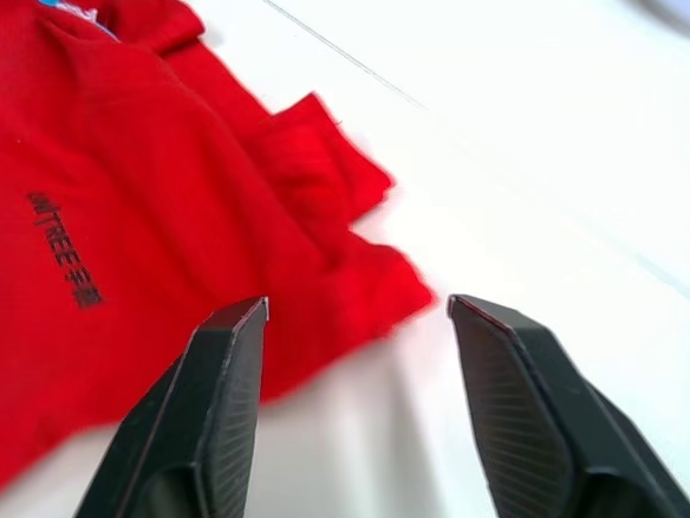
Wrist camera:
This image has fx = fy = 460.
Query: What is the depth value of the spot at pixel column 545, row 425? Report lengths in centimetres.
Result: Roughly 6 centimetres.
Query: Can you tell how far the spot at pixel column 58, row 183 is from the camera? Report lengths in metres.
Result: 0.15 metres.
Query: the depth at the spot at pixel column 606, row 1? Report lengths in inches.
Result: Roughly 11 inches.
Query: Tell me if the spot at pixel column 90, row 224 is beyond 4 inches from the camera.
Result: yes
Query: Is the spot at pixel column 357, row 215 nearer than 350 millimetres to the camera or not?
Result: yes
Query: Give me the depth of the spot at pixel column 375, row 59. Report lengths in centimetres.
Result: It's 24 centimetres away.
